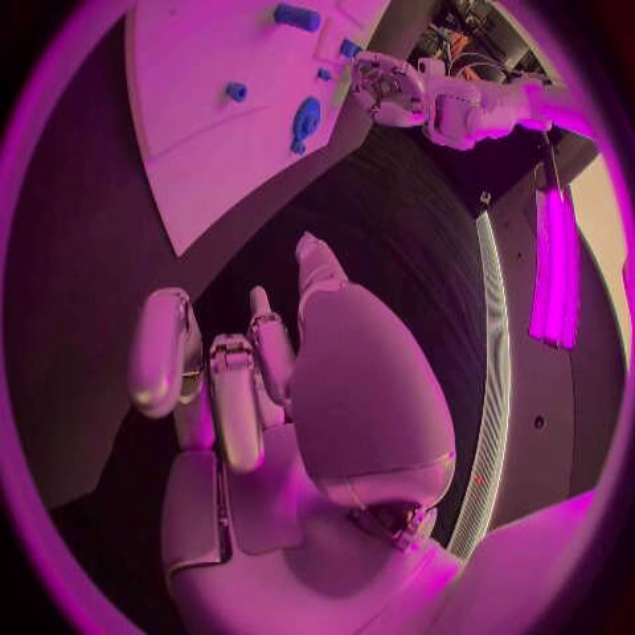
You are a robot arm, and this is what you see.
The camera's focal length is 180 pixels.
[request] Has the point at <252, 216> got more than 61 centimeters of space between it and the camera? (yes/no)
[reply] No
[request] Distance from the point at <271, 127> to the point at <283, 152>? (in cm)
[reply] 6.7 centimeters
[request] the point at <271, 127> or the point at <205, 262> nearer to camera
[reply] The point at <271, 127>
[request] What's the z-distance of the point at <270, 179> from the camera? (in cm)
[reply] 27.4 centimeters
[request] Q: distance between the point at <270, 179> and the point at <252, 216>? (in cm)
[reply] 6.4 centimeters
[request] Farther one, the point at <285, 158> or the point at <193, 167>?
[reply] The point at <285, 158>
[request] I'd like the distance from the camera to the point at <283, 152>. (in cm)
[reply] 24.7 centimeters
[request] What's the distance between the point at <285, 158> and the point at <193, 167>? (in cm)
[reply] 18.4 centimeters
